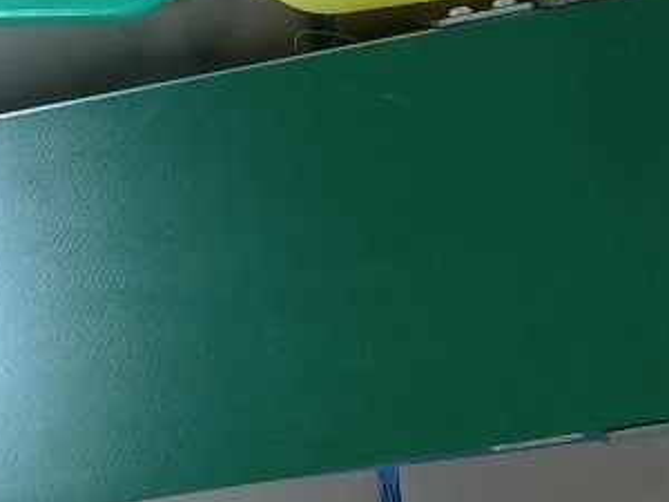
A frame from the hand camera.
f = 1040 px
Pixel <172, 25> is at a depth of 41.7 cm.
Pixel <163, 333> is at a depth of 37.2 cm.
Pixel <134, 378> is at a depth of 37.5 cm.
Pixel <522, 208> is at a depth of 36.5 cm.
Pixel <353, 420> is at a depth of 37.9 cm.
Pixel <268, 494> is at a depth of 46.1 cm.
